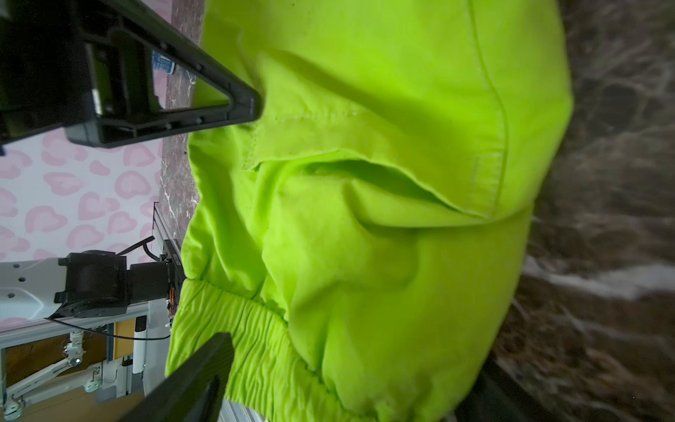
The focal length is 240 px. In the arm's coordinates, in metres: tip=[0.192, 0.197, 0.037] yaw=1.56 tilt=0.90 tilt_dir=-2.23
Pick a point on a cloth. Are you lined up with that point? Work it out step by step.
Cloth: pixel (357, 236)
Going straight down, the gripper lands at: (381, 322)
Gap right in the picture ≈ 0.014 m, after correcting for the viewing angle (in raw pixels, the point is left of the landing spot)
Gap up in the picture ≈ 0.042 m
Picture right, in the arm's axes = (cos(yaw), sin(yaw)) = (cos(1.56), sin(1.56)) = (0.011, 1.000)
Picture up, in the arm's axes = (-sin(yaw), cos(yaw)) = (-1.000, 0.011)
Move = gap right × picture right + gap up × picture up = 0.014 × (0.011, 1.000) + 0.042 × (-1.000, 0.011) = (-0.042, 0.014) m
Target = tip + move = (0.192, 0.197) + (-0.042, 0.014) = (0.150, 0.211) m
Distance to move = √((-0.042)² + 0.014²) = 0.044 m
Lined up (within 0.02 m)? 0.044 ≥ 0.02, so no
